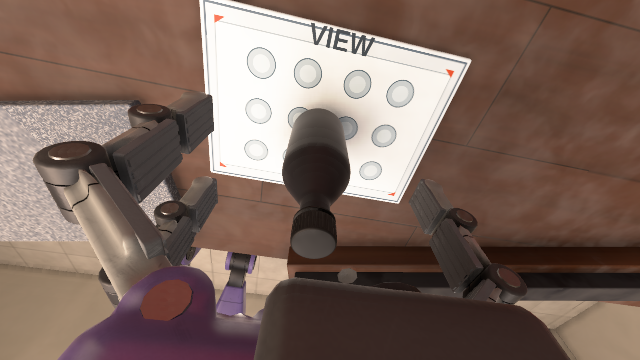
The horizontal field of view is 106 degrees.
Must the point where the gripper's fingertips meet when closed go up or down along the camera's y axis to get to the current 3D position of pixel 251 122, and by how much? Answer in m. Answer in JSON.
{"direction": "up", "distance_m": 0.051}

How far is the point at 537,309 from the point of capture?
6.110ft

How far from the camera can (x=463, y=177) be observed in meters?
0.27

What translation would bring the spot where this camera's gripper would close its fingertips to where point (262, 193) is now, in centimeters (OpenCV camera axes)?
(-6.8, 2.0, 13.3)

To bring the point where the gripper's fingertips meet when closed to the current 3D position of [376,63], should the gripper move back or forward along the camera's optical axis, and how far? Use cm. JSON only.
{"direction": "forward", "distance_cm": 4.7}

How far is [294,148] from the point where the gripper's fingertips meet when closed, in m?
0.03

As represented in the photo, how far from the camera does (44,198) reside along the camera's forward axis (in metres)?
0.28

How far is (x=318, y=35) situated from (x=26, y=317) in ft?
7.43

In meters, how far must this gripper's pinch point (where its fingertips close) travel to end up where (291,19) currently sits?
0.12

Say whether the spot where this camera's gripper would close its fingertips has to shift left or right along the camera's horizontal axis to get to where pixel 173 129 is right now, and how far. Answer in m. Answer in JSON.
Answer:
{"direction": "left", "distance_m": 0.057}

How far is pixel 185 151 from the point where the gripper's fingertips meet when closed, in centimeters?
7.6

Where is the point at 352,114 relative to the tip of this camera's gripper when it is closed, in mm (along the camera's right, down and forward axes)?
(31, -57, 72)

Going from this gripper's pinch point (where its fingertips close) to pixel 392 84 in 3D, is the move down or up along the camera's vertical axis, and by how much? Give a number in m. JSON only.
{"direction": "up", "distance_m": 0.079}

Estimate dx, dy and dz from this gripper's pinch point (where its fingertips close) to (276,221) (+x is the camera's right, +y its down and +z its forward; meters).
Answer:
(-0.056, 0.058, 0.159)

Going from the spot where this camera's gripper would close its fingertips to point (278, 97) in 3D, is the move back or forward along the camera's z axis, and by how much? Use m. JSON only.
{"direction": "forward", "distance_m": 0.064}

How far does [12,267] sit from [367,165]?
2534 mm

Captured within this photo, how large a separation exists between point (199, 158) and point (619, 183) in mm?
472

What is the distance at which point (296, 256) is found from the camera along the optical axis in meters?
0.33

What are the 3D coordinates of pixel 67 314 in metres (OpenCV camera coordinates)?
(-1.510, 0.804, 1.443)

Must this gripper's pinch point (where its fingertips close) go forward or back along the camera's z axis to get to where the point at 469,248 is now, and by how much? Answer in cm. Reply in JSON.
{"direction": "back", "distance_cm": 4.4}
